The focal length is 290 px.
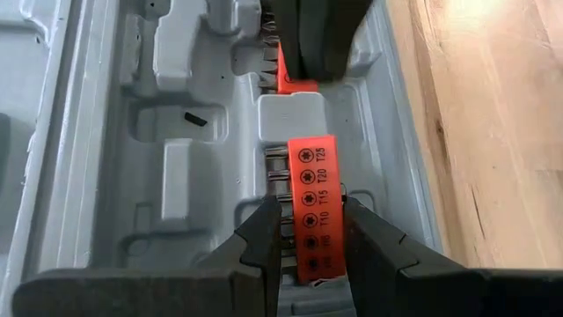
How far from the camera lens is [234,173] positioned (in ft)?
0.372

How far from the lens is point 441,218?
0.127 m

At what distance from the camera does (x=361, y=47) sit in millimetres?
130

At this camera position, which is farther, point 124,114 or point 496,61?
point 496,61

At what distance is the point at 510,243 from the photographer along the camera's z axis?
13.0cm

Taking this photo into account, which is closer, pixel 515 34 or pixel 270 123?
pixel 270 123

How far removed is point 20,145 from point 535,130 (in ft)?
0.775

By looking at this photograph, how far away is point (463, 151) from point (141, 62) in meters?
0.154

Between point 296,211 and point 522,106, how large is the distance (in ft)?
0.486

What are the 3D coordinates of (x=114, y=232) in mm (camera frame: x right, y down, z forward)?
(-57, 24, 95)

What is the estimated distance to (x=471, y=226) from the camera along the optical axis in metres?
0.129

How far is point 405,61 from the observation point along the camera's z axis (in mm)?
150

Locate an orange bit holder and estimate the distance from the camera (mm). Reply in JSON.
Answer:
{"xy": [313, 202], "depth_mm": 95}

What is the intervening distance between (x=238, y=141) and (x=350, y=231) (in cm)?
5.7

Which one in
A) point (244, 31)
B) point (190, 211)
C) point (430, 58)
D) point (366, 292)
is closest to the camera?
point (366, 292)

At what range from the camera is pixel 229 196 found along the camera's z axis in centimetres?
11.1

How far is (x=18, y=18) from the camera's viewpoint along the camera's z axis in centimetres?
11.6

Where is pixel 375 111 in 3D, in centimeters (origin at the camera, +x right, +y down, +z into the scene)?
(4.2, -2.3, 13.0)
